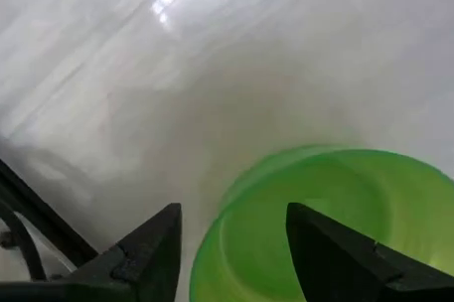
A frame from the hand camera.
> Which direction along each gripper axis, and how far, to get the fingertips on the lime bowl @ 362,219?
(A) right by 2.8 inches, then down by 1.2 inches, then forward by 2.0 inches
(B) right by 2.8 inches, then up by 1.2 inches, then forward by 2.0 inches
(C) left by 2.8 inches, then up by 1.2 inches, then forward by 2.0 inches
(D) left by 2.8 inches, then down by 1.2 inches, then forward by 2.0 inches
A
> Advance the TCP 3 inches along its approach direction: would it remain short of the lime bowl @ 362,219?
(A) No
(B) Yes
A
